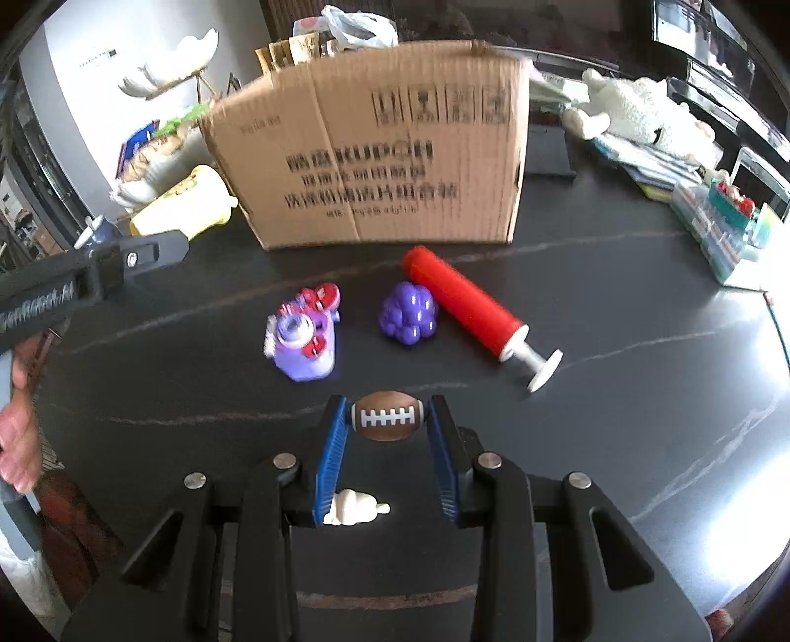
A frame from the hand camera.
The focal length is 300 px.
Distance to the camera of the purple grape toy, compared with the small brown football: farther.
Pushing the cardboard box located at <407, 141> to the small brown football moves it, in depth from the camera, closer
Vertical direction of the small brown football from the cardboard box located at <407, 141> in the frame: down
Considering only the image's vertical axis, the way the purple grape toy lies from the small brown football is up.
